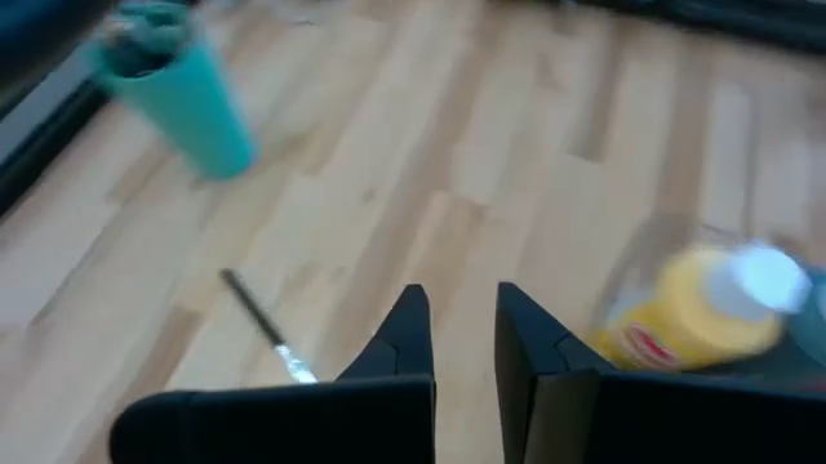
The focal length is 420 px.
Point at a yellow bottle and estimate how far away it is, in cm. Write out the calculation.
Pixel: (704, 322)
Edge pixels: (686, 250), (713, 362)
Apparent size = √((713 - 686)² + (362 - 250)²) = 115 px
Real size ≈ 5.2 cm
Distance = focal length · real size / apparent size = 420 · 5.2 / 115 = 19.0 cm
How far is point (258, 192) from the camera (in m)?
0.384
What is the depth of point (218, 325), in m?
0.332
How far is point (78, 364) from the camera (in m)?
0.320
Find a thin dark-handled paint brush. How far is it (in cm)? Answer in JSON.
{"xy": [276, 340], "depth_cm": 32.5}
